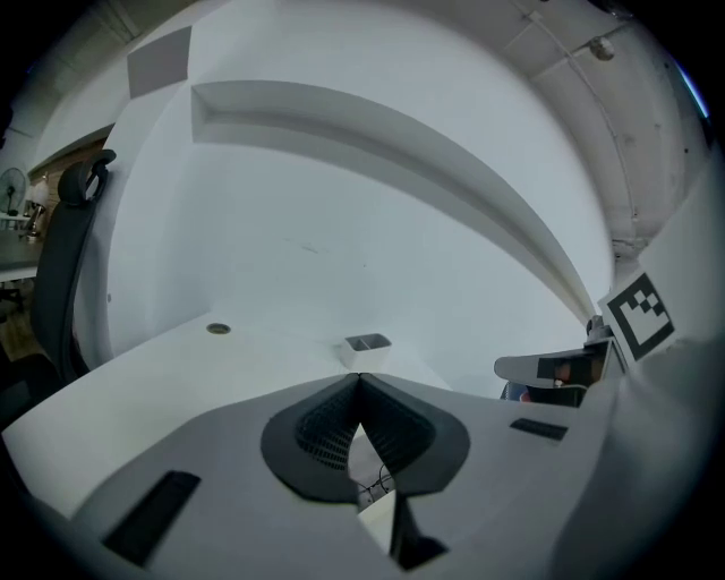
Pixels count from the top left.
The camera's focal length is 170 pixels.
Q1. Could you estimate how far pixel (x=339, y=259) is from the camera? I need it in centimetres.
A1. ~49.9cm.

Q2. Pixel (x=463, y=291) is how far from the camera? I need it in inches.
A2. ~23.8in.

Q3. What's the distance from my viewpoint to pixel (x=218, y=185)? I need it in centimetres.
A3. ~38.6cm.

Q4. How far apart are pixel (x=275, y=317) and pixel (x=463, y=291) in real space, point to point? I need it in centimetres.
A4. ~67.4cm.

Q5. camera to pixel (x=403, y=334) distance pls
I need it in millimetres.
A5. ~582mm.

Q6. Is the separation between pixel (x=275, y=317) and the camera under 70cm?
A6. Yes.

